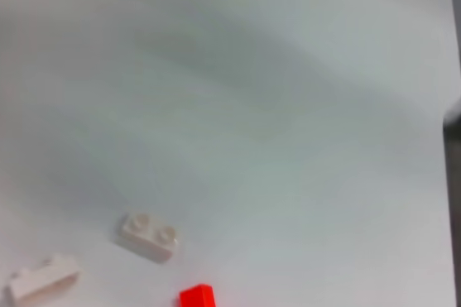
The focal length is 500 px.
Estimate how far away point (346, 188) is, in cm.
34.7
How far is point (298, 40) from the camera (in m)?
0.425
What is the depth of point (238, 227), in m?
0.305
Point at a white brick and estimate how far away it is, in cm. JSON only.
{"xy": [148, 236], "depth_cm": 27.5}
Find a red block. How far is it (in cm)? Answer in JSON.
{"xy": [198, 303], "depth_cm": 26.0}
